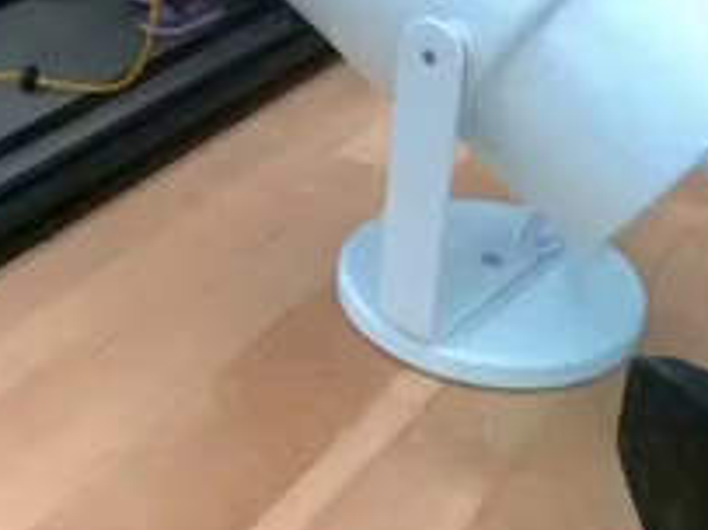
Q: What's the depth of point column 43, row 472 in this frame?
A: From the viewpoint of this photo, point column 43, row 472 is 321 millimeters away.
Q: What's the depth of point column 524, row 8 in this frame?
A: From the viewpoint of this photo, point column 524, row 8 is 307 millimeters away.
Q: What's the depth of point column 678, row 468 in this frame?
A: From the viewpoint of this photo, point column 678, row 468 is 104 millimeters away.
